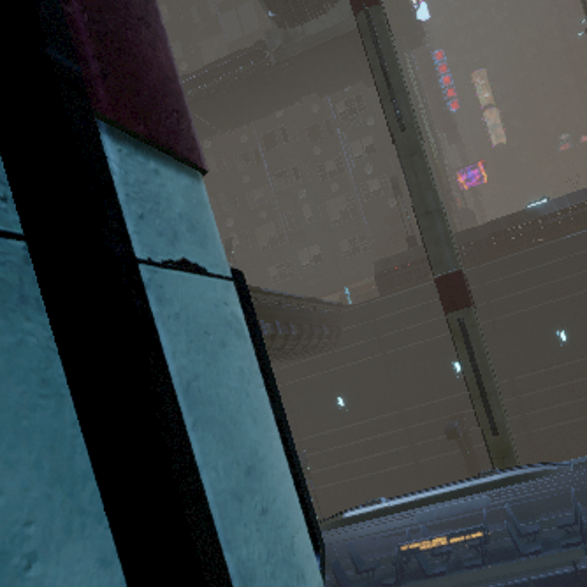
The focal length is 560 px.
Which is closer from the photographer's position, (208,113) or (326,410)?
(326,410)

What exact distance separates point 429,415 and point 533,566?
1810 cm

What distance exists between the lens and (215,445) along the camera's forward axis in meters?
2.11

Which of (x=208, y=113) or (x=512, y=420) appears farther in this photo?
(x=208, y=113)

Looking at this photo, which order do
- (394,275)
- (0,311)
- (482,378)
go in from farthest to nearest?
1. (394,275)
2. (482,378)
3. (0,311)

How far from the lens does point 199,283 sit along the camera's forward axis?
2.44 meters

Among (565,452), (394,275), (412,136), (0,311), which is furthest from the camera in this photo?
(394,275)

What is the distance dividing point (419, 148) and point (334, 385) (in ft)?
55.4

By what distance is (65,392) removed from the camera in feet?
5.25

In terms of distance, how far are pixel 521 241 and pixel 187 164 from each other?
1096 inches

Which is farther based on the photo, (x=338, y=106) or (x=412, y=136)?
(x=338, y=106)

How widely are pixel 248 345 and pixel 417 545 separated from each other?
10.2 metres

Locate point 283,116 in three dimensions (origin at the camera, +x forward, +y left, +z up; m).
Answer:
(43.40, 0.17, 12.49)

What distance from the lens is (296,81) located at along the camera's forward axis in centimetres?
3578

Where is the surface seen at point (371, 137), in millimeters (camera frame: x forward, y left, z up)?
(40832, -5888, 10744)

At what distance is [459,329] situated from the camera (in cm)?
1533

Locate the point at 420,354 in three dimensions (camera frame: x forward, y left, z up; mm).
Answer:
(28509, -6777, -3205)

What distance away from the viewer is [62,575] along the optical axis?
1370mm

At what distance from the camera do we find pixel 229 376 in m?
2.39

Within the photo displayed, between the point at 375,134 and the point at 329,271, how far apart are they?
1005 centimetres

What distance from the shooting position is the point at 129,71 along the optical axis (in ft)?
8.17

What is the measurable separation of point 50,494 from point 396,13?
152 ft

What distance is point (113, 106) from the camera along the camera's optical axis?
228 centimetres
